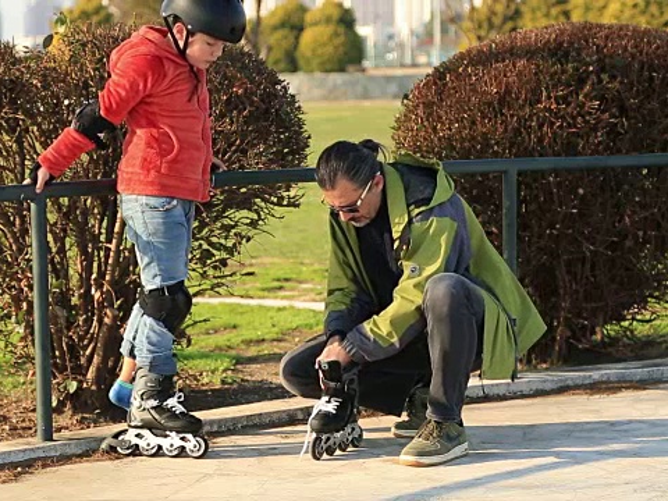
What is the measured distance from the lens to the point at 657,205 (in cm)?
700

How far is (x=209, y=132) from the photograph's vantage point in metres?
5.56

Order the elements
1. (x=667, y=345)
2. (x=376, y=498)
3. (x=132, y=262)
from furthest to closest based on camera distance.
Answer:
(x=667, y=345) → (x=132, y=262) → (x=376, y=498)

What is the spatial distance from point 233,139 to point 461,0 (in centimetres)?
3552

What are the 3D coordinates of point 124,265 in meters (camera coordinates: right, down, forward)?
(-0.81, 0.06, 6.21)

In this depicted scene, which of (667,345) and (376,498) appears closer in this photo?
(376,498)

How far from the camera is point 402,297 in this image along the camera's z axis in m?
5.35

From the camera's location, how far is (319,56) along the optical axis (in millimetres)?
61060

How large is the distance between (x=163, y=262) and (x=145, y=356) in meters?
0.34

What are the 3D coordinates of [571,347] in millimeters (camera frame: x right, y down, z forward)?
(1107, 451, 7475)

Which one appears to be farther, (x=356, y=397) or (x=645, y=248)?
(x=645, y=248)

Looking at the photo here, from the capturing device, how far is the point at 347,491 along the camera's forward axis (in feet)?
16.7

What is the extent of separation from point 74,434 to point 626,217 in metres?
2.63

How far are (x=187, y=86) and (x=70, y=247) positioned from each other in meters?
1.15

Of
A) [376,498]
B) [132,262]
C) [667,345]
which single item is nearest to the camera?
[376,498]

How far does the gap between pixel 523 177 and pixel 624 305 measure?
33.5 inches

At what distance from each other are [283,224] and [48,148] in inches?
390

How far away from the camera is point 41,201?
546 cm

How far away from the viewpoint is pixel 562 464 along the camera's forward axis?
5414 mm

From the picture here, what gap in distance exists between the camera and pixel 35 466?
5.51m

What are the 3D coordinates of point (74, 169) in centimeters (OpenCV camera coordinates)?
(-97, -30, 598)

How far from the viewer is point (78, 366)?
21.0 ft
